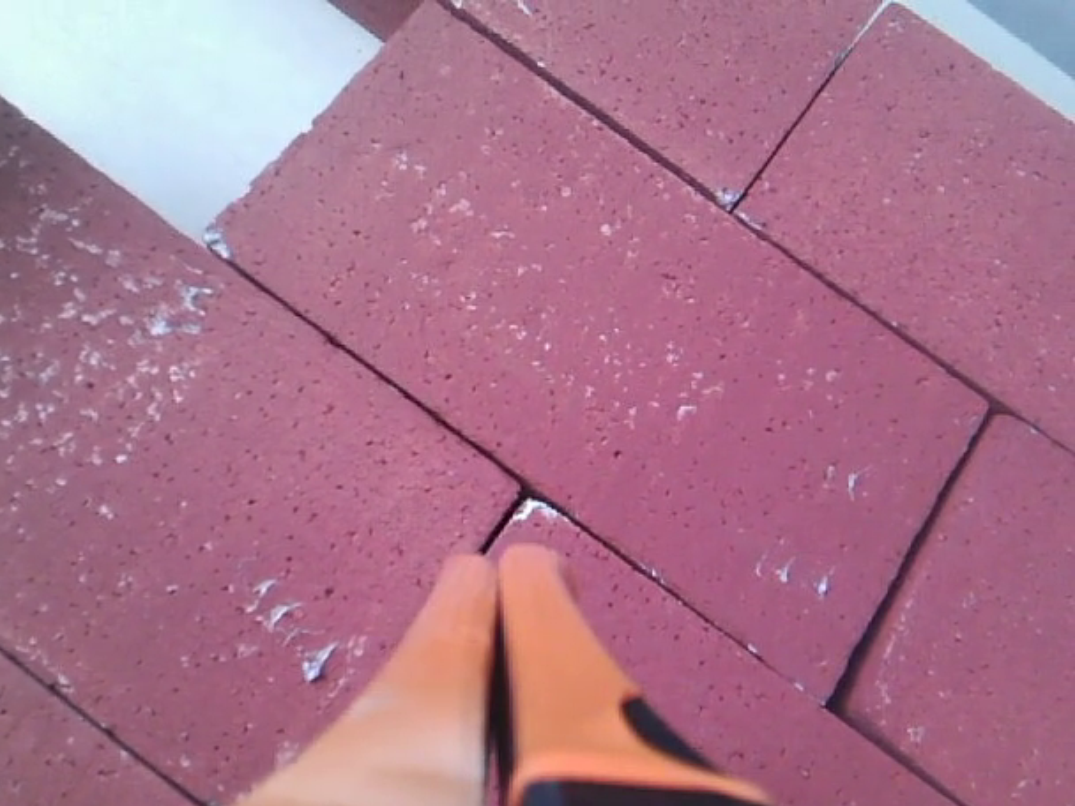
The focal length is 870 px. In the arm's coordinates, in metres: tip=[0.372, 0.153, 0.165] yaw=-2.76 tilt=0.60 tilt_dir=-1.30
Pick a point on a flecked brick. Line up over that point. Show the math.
Flecked brick: pixel (644, 361)
Spot straight below the gripper: (459, 605)
Offset right in the image ≈ 0.057 m
Offset up in the image ≈ 0.077 m
Image right, in the arm's axes = (cos(yaw), sin(yaw)) = (cos(-2.76), sin(-2.76)) = (-0.928, -0.372)
Image up, in the arm's axes = (-sin(yaw), cos(yaw)) = (0.372, -0.928)
Move = offset right * image right + offset up * image up = 0.057 * (-0.928, -0.372) + 0.077 * (0.372, -0.928) = (-0.024, -0.093) m
Target = tip + move = (0.372, 0.153) + (-0.024, -0.093) = (0.348, 0.060) m
Distance to move = sqrt((-0.024)^2 + (-0.093)^2) = 0.096 m
Lined up to begin with (within 0.02 m)? 0.096 >= 0.02, so no
